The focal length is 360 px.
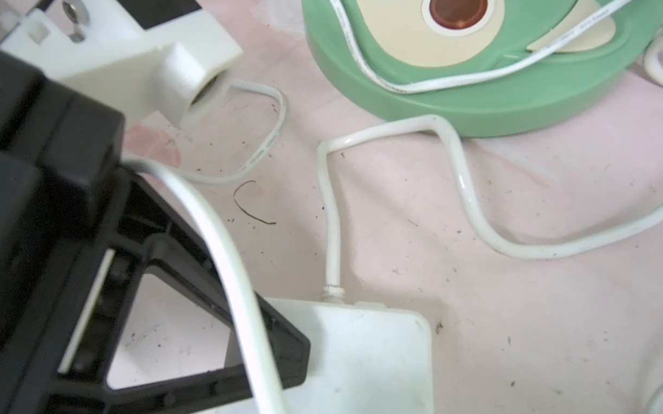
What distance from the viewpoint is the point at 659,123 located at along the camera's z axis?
223 mm

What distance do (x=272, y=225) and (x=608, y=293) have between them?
16.5 centimetres

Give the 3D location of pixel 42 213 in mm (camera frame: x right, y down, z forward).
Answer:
(-58, 1, 71)

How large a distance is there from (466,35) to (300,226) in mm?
133

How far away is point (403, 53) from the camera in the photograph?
0.704ft

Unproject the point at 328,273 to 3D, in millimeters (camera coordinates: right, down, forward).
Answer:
(-2, 30, 173)

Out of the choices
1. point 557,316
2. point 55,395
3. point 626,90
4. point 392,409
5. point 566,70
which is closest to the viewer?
point 55,395

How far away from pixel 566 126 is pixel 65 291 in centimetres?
25.0

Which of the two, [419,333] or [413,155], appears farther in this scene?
[413,155]

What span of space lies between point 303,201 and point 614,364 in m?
0.160

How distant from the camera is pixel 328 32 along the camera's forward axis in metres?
0.235

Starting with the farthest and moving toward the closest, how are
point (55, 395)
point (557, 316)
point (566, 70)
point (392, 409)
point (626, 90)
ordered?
point (626, 90), point (566, 70), point (557, 316), point (392, 409), point (55, 395)

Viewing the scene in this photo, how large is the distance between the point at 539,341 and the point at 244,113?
7.75 inches

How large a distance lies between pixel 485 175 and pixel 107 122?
0.184 m

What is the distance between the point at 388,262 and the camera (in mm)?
181

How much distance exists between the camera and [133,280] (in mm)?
94

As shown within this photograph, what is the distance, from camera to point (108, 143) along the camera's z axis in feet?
0.256

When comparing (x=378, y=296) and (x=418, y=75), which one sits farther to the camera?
(x=418, y=75)

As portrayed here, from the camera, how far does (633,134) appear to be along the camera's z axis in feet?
0.719

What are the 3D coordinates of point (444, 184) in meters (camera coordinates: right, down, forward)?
(0.061, -0.011, 0.204)

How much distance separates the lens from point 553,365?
0.518 feet

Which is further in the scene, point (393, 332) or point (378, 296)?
point (378, 296)

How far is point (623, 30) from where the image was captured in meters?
0.208
